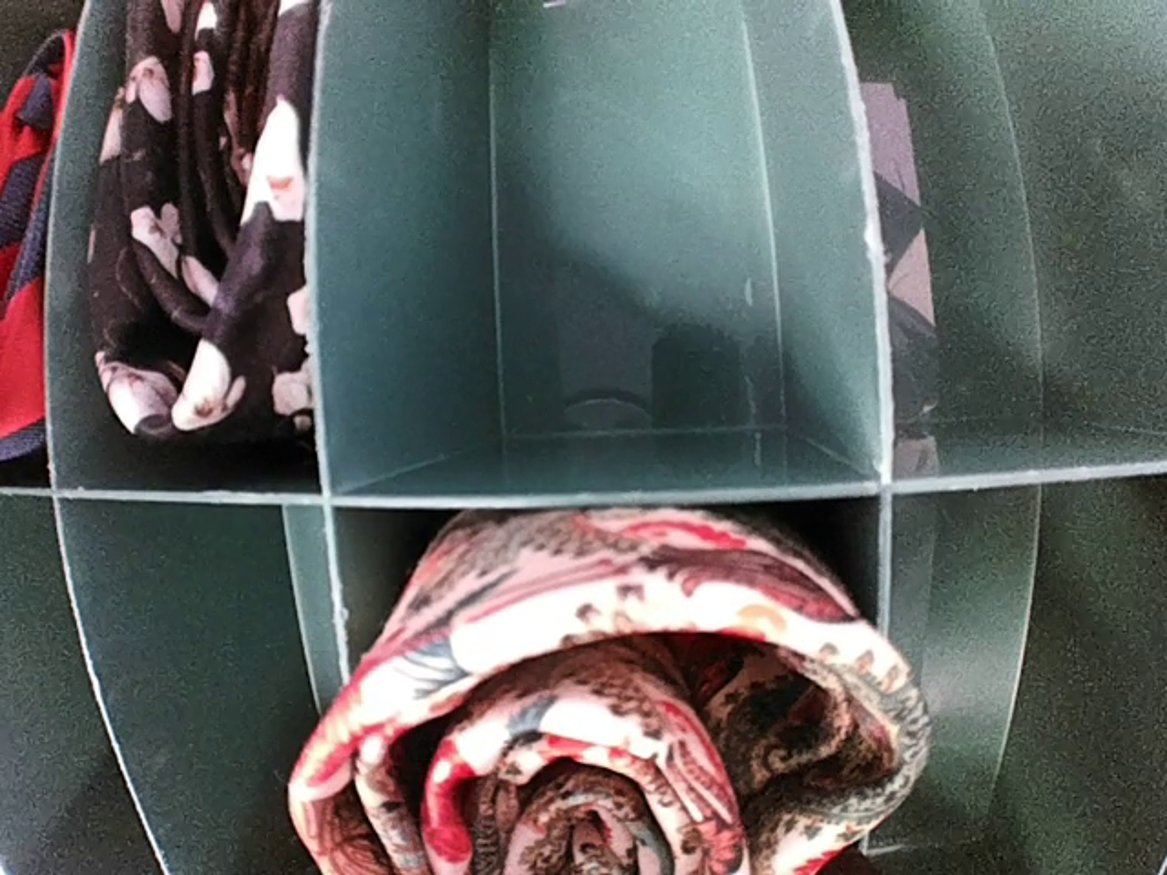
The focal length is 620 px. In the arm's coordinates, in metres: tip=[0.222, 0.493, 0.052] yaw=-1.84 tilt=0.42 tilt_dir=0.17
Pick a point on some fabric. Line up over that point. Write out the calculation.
Fabric: at (196, 245)
Where the gripper would land: (626, 658)
Error right in the picture ≈ -0.056 m
Error up in the picture ≈ 0.084 m
Picture right, in the arm's axes = (cos(yaw), sin(yaw)) = (cos(-1.84), sin(-1.84)) = (-0.266, -0.964)
Picture up, in the arm's axes = (-sin(yaw), cos(yaw)) = (0.964, -0.266)
Move = error right × picture right + error up × picture up = -0.056 × (-0.266, -0.964) + 0.084 × (0.964, -0.266) = (0.096, 0.032) m
New position = tip + move = (0.222, 0.493) + (0.096, 0.032) = (0.318, 0.525) m
Distance to move = √(0.096² + 0.032²) = 0.101 m
Lined up before moving (within 0.02 m)? 0.101 ≥ 0.02, so no
